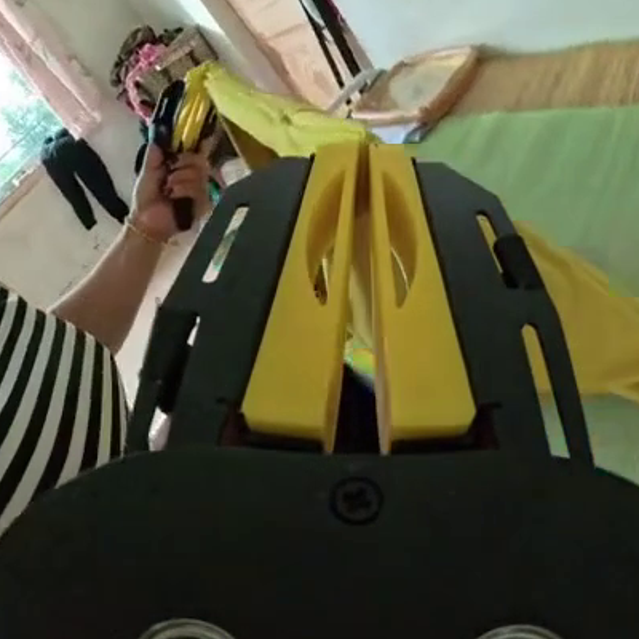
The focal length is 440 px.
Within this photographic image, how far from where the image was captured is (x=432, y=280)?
8.1cm

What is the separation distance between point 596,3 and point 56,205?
11.185 feet

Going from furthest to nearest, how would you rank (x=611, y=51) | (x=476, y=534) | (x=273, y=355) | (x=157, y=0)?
(x=157, y=0) > (x=611, y=51) > (x=273, y=355) > (x=476, y=534)

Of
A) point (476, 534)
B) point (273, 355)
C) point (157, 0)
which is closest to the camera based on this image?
point (476, 534)

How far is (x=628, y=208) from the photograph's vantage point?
602 mm

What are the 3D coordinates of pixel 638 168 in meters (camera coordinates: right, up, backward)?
(0.554, 0.219, -0.618)

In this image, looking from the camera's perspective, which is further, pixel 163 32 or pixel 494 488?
pixel 163 32

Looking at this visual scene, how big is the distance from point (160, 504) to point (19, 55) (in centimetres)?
345.4

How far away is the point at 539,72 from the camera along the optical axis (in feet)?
3.047

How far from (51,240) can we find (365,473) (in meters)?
3.588

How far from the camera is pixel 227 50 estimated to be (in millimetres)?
2209

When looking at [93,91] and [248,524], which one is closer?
[248,524]

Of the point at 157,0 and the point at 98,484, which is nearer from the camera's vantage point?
the point at 98,484

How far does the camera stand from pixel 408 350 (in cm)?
7.4

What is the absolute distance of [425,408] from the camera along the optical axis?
69mm

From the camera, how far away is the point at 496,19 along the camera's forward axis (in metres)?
0.984

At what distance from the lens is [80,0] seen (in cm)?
236.4

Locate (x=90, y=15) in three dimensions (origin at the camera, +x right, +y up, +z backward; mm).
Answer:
(-1743, 1998, -2447)

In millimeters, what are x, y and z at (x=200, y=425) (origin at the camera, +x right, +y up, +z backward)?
(-18, -17, -69)

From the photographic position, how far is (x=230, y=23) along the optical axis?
2044 mm

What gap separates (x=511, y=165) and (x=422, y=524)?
93.0 centimetres

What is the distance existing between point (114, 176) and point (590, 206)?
3169 mm

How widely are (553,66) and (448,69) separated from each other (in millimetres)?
323
